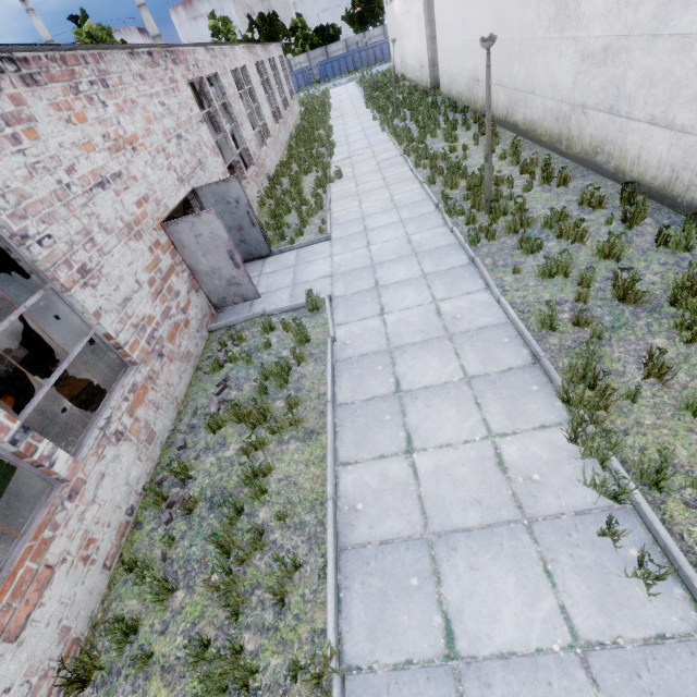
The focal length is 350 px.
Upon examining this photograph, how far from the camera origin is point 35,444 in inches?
149

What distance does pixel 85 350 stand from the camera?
8633 millimetres

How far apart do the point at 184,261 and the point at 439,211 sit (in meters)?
6.48

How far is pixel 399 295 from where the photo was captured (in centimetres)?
700

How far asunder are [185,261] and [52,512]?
17.2 feet

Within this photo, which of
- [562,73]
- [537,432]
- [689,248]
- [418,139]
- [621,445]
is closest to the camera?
[621,445]

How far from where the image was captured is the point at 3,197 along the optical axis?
13.3 feet

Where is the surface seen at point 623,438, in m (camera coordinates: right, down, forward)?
(2.80, 0.91, 3.55)

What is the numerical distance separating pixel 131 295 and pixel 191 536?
3.85 metres

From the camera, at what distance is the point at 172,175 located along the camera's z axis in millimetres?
7867

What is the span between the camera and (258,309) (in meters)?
8.05

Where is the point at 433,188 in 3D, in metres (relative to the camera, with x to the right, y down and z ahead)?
(2.59, -4.84, 10.56)

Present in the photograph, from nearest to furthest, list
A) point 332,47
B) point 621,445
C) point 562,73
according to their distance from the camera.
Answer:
point 621,445, point 562,73, point 332,47

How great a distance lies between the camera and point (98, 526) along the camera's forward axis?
4.28 m

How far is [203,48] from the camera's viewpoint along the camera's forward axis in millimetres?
11633

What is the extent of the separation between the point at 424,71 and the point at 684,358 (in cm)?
2582

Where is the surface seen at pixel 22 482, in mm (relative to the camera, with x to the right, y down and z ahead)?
(-3959, 1633, 4230)

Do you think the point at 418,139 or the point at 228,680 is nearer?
the point at 228,680

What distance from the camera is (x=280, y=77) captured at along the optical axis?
87.4 ft

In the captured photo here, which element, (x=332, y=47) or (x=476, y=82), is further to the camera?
(x=332, y=47)

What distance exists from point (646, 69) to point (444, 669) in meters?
9.95

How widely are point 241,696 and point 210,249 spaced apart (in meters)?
7.01

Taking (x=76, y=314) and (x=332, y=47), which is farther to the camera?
(x=332, y=47)
